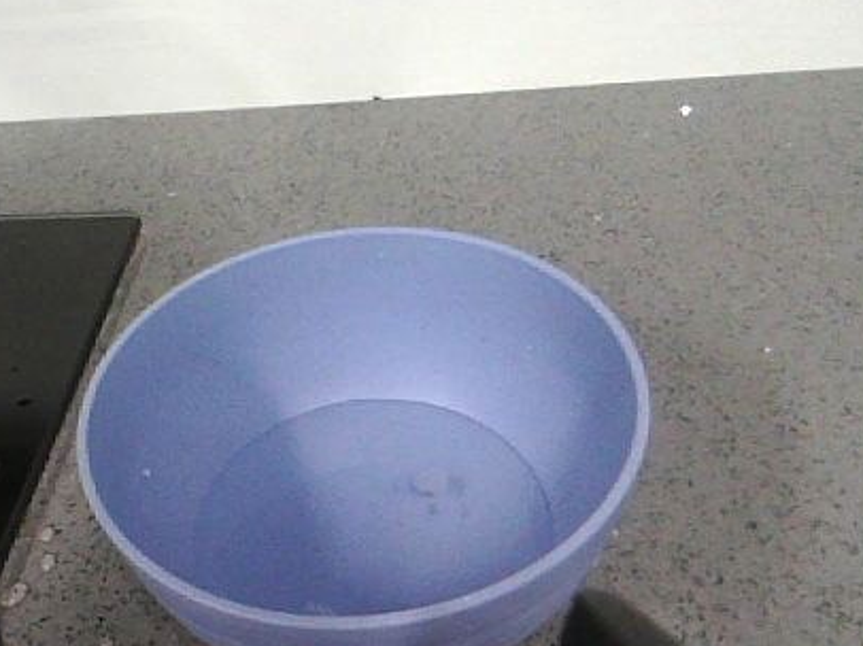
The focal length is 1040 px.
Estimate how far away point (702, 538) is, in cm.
31.4
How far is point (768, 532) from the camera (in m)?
0.313
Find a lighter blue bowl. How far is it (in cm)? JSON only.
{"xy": [362, 445], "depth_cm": 34.1}
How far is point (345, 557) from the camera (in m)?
0.315
